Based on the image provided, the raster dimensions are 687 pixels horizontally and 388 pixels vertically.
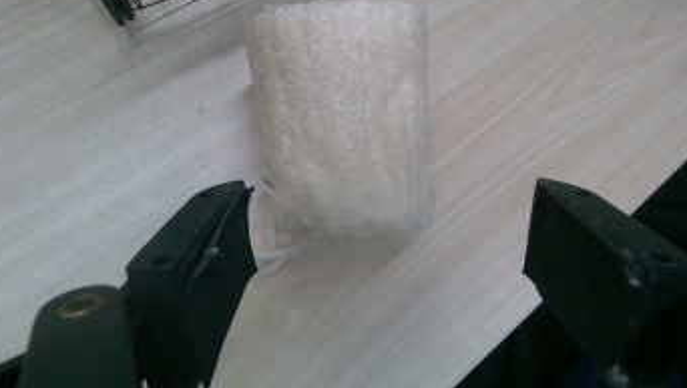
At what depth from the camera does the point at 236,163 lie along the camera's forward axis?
18.0 centimetres

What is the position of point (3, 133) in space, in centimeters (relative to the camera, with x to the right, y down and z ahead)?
(-12.7, -2.3, 16.1)

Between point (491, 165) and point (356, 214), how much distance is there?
10.5cm

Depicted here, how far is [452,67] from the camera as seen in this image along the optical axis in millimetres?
212

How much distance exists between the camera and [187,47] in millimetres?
182

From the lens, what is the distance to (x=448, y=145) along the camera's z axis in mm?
205

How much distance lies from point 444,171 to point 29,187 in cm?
17.0

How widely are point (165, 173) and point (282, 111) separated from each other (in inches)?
2.54

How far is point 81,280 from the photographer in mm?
160

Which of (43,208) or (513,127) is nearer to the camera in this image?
(43,208)

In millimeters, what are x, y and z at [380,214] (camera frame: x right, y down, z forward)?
(11, 6, 132)

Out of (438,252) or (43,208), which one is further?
(438,252)

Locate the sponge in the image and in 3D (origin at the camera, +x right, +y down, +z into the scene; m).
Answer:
[342, 121], at (0.000, -0.022, 0.132)

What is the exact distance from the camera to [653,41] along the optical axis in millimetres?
249

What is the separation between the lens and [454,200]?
202mm

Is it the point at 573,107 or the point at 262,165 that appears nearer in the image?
the point at 262,165

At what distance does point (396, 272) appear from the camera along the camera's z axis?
190 millimetres

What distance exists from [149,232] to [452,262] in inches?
5.07
